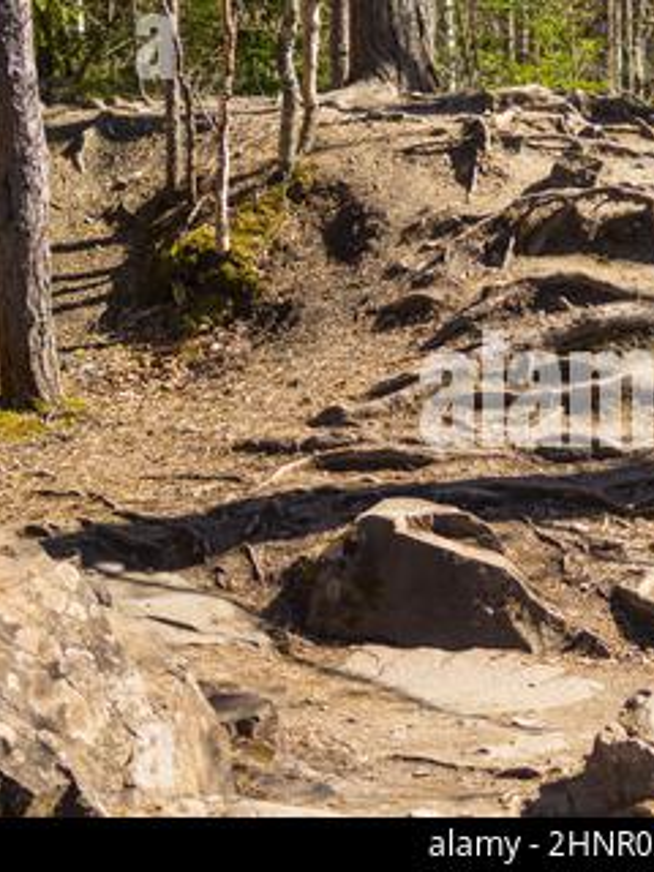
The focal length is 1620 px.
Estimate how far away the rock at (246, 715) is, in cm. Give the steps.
Endpoints: (213, 709), (277, 709)
Real size ≈ 29.1 cm
Size in pixels = 277 - 213 = 64 px
Distance from the camera = focal length × real size / size in pixels = 1620 × 29.1 / 64 = 736.6 cm
